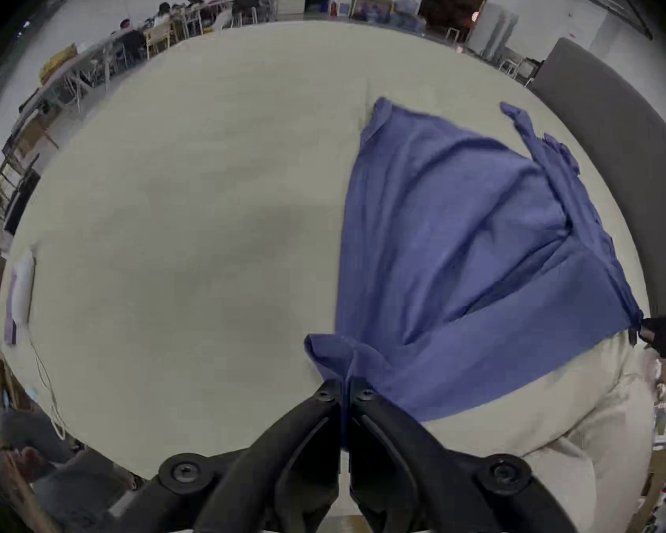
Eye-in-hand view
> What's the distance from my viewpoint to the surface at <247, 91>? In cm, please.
26.4 cm
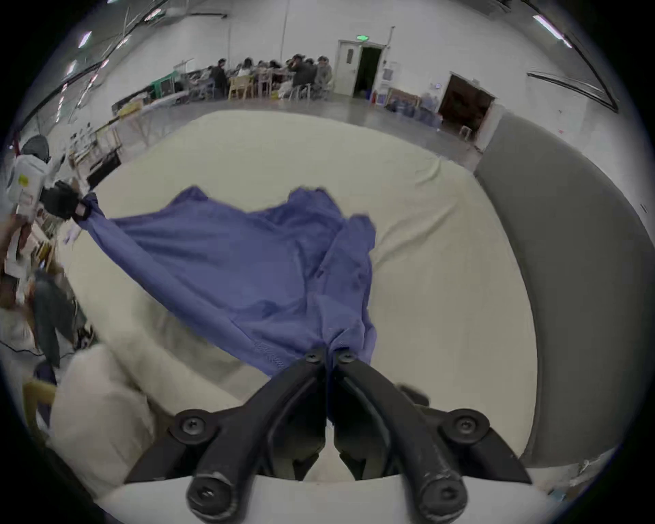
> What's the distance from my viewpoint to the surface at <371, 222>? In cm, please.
45.6 cm
